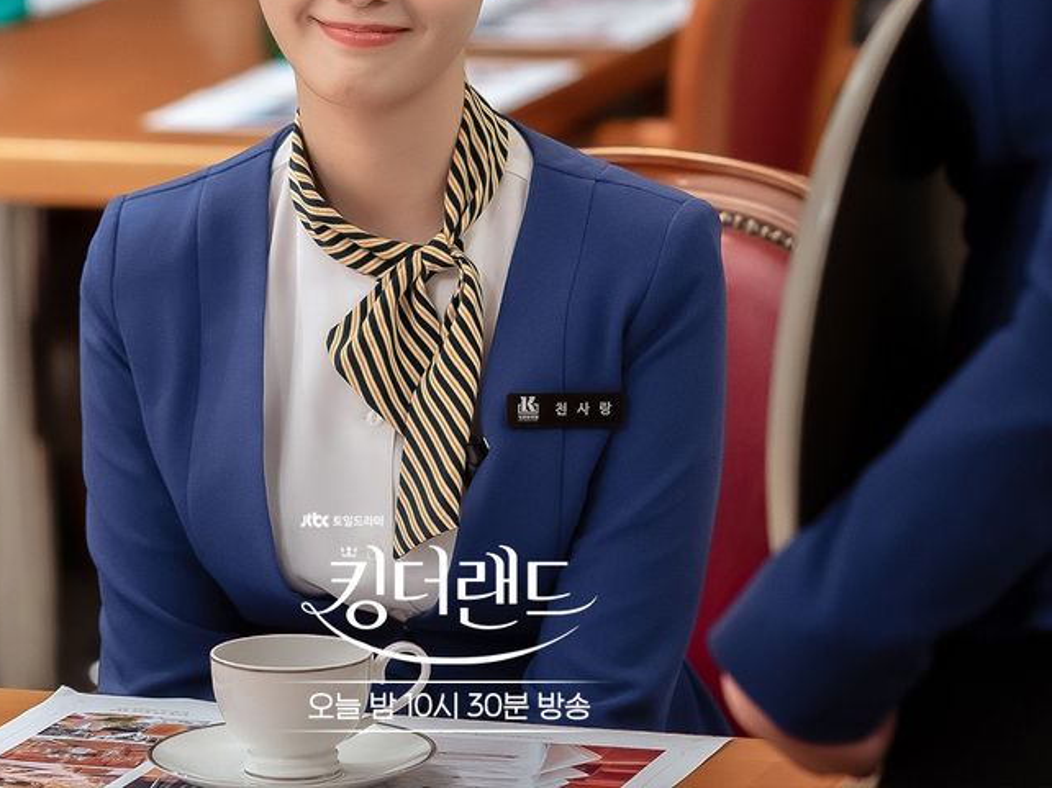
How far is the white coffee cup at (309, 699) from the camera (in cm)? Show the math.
Opposite edges: (210, 658), (387, 658)
True size ~ 7.6 cm
Size in the image = 387 - 210 = 177 px
Focal length ~ 4700 px
Distance = focal length * true size / size in the image = 4700 * 7.6 / 177 = 201.8 cm
